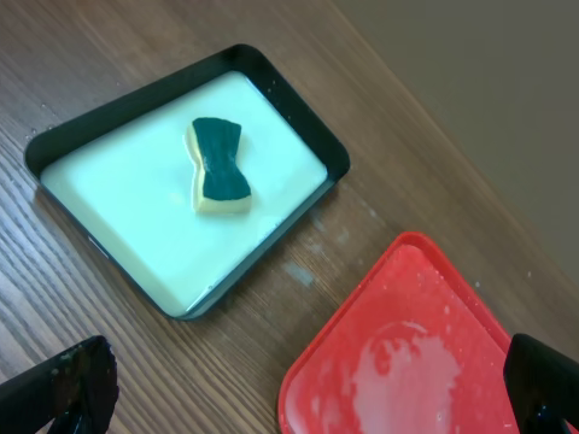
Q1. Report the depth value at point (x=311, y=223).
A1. 436 mm.

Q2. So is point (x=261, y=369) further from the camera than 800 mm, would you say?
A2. No.

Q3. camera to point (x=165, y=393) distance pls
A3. 313 mm.

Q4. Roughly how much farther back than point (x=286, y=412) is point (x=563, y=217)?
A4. 231 mm.

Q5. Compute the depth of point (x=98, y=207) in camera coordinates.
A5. 338 mm.

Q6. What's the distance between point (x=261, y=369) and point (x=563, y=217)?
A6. 520 mm.

